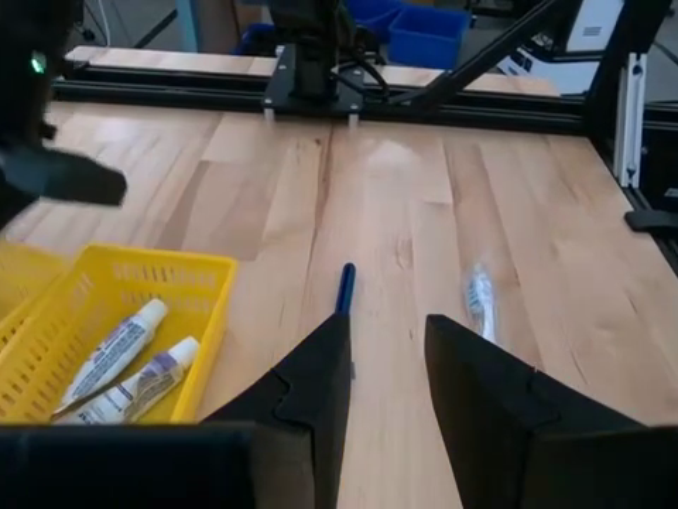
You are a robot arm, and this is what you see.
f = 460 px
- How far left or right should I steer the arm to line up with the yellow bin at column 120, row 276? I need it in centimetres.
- left: 17.7 cm
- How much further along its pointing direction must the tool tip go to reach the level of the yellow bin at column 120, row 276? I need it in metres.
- 0.211 m
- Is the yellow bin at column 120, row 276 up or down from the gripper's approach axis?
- down
